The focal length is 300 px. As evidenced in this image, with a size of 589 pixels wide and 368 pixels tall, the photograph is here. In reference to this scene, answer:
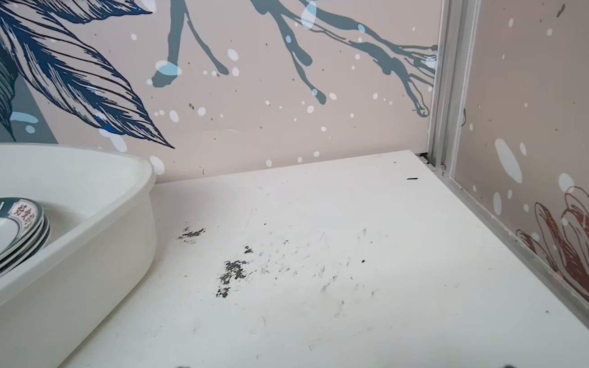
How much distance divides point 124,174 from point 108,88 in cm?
18.0

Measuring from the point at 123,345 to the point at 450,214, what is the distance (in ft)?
1.119

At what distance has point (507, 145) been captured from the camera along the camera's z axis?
0.352 m

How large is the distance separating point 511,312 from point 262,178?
354mm

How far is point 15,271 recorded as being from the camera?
201 millimetres

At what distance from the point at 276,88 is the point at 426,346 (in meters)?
0.379

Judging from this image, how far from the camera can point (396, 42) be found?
448 millimetres

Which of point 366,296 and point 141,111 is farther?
point 141,111

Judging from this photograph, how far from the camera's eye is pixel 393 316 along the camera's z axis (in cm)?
23.8

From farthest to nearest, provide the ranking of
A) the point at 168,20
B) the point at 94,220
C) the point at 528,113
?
the point at 168,20 > the point at 528,113 > the point at 94,220

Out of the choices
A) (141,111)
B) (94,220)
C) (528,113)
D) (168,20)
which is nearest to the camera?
(94,220)

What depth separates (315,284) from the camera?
0.282m

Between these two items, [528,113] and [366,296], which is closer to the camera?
[366,296]

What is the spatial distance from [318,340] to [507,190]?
1.021 feet

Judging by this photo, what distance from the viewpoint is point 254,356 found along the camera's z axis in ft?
0.758

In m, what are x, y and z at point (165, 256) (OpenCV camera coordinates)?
(-0.132, 0.073, 0.346)

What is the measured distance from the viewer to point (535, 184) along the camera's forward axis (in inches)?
12.21

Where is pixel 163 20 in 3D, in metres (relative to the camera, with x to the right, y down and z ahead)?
(-0.159, -0.192, 0.434)

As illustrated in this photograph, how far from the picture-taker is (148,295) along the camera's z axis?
30.1cm

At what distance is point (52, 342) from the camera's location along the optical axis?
0.230 meters

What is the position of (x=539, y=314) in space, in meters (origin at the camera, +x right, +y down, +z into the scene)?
(0.202, 0.101, 0.214)

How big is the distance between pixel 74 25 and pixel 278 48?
0.241 m

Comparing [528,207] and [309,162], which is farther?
[309,162]
